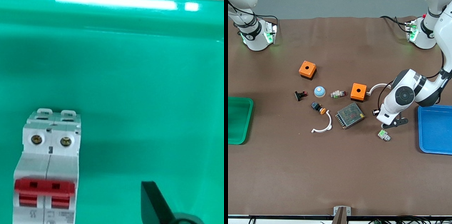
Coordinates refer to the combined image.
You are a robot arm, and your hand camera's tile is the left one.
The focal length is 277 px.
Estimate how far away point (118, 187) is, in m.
0.225
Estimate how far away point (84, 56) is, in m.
0.200
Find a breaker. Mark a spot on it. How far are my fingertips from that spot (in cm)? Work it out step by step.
Where the fingertips would meet: pixel (61, 187), depth: about 16.4 cm
Breaker: pixel (47, 177), depth: about 15.3 cm
Forward = object depth - fingertip depth = 15.3 - 16.4 = -1.1 cm
Right of the fingertips: about -0.7 cm
Down from the fingertips: about -0.9 cm
Distance = sqrt(forward^2 + right^2 + down^2) = sqrt((-1.1)^2 + (-0.7)^2 + (-0.9)^2) = 1.6 cm
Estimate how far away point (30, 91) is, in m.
0.206
